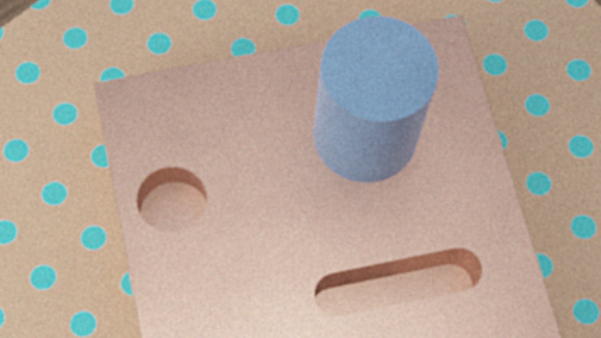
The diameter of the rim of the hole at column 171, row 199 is 3 centimeters.
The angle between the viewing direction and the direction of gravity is 24°.
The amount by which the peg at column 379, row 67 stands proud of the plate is 7 centimeters.
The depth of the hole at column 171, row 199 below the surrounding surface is 2 centimeters.
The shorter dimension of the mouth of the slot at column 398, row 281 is 2 centimeters.
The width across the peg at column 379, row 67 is 5 centimeters.
